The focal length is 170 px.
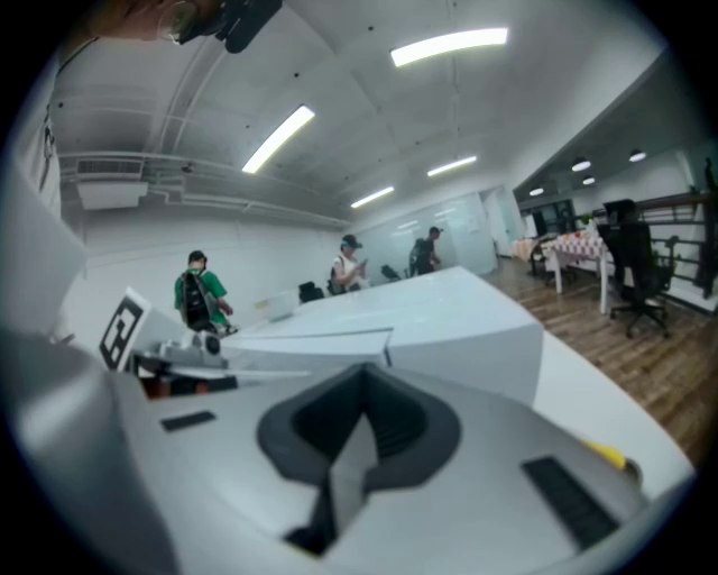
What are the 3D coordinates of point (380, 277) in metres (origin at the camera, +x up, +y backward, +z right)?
(0.125, -5.658, 0.581)

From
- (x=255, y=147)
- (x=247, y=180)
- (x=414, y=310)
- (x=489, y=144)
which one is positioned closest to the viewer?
(x=414, y=310)

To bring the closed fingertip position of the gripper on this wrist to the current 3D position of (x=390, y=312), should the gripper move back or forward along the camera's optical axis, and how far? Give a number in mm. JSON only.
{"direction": "forward", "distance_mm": 62}

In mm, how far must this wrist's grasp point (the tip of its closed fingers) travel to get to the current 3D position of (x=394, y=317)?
62

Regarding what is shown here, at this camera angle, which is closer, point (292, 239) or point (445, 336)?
point (445, 336)

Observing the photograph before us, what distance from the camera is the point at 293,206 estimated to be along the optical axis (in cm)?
392.1

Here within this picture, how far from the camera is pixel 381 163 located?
13.491 feet

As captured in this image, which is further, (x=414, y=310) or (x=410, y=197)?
(x=410, y=197)

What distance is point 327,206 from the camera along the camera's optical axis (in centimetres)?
520.1

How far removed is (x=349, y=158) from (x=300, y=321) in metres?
4.59

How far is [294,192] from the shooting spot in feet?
13.17

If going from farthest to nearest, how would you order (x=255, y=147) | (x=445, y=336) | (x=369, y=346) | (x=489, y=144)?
1. (x=489, y=144)
2. (x=255, y=147)
3. (x=369, y=346)
4. (x=445, y=336)

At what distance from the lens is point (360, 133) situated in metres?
2.82

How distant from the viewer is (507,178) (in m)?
3.44

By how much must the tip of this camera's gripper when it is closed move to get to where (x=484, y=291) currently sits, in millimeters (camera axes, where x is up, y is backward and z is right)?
(43, -38, 125)

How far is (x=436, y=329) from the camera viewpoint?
0.10 m

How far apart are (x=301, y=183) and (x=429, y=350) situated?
508.9 centimetres

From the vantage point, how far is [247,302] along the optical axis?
2.66 meters

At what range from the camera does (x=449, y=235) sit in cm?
458.7

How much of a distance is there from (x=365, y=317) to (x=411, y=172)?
5.92 metres

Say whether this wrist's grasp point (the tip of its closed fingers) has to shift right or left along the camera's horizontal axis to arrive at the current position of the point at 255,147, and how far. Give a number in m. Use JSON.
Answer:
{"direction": "left", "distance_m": 1.922}

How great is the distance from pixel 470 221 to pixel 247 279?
18.689ft

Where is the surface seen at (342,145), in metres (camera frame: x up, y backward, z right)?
(2.963, -3.075, -0.457)

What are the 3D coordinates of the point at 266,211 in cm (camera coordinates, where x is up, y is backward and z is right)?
(147.1, -311.7, -204.5)

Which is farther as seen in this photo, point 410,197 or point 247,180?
point 410,197

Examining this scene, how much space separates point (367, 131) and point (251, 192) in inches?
107.25

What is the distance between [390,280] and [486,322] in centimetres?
503.6
